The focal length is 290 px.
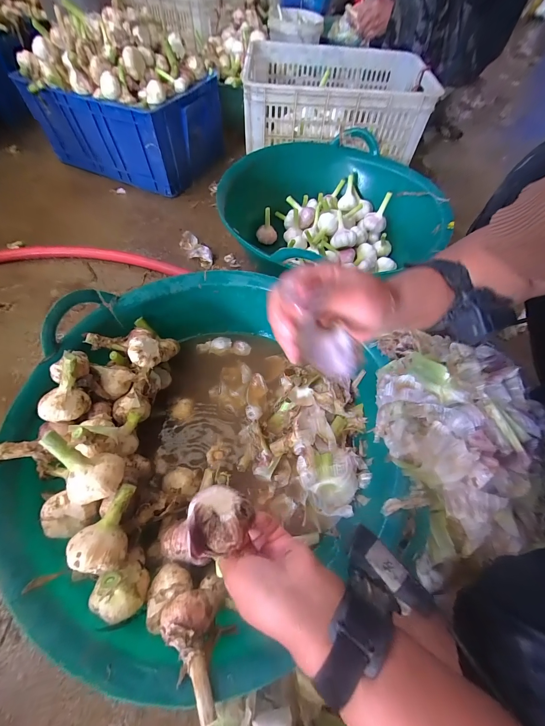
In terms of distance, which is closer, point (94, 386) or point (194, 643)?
point (194, 643)

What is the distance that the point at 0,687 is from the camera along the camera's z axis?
0.373 meters

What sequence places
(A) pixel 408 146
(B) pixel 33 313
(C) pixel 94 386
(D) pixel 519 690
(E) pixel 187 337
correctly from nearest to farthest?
(D) pixel 519 690, (C) pixel 94 386, (E) pixel 187 337, (B) pixel 33 313, (A) pixel 408 146

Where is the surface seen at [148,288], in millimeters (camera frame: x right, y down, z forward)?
(-225, -135, 517)

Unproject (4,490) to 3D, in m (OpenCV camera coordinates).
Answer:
(-0.323, 0.153, 0.343)

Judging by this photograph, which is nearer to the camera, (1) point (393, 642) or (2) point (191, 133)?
(1) point (393, 642)

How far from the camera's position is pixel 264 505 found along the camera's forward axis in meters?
0.435

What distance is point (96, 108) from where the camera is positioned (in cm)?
80.4

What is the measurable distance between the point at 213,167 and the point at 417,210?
29.24 inches

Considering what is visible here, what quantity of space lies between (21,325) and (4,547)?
566 mm

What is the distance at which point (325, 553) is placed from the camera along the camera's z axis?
39.0cm

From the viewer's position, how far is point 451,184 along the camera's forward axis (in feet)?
3.971

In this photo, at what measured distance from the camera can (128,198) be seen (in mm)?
975

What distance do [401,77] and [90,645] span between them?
1.502 m

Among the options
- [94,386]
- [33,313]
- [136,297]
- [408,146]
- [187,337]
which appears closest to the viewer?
[94,386]

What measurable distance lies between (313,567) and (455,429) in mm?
224

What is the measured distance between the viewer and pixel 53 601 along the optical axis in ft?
0.987

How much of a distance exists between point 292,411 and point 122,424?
0.893 ft

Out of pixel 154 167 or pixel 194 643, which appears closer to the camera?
pixel 194 643

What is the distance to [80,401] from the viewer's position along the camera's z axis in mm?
396

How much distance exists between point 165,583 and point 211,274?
0.472 m

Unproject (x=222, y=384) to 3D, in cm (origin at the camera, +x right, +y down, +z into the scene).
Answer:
(-9.6, 4.0, 54.6)

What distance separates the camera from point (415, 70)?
0.927 m
